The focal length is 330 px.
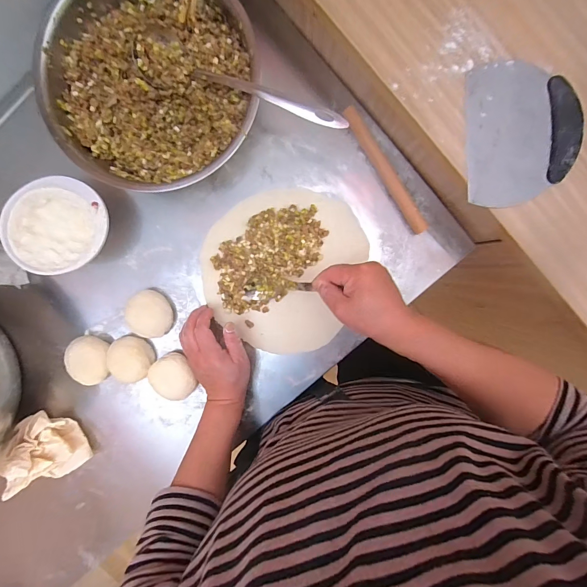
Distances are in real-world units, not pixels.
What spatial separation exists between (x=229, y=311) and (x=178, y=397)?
14.1 centimetres

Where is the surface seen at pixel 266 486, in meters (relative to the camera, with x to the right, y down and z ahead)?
(-0.022, 0.154, 0.267)

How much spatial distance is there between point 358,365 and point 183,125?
1.725 feet

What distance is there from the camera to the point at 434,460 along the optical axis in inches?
9.48

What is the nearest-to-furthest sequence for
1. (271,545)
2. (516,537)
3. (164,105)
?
(516,537), (271,545), (164,105)

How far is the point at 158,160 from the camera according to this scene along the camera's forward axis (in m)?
0.43

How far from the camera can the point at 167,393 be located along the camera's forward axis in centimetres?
47.0

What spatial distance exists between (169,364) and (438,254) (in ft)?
1.37

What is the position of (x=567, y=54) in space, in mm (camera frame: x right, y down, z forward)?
(314, -274, 383)

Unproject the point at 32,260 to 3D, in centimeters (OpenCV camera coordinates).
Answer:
(-34.1, -4.3, 43.6)

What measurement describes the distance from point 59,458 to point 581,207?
2.526ft

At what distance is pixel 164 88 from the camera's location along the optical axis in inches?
16.09

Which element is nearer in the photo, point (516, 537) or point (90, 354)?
point (516, 537)

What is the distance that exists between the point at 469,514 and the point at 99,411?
0.50 metres

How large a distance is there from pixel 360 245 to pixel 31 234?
441 millimetres

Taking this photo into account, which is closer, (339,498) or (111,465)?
(339,498)

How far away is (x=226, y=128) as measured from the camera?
0.41 meters

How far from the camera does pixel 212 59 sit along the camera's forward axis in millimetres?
404

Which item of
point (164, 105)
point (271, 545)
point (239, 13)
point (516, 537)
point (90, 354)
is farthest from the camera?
point (90, 354)

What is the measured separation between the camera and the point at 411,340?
1.129ft

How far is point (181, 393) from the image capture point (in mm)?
474

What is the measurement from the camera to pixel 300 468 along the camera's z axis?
0.893ft

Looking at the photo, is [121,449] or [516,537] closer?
[516,537]
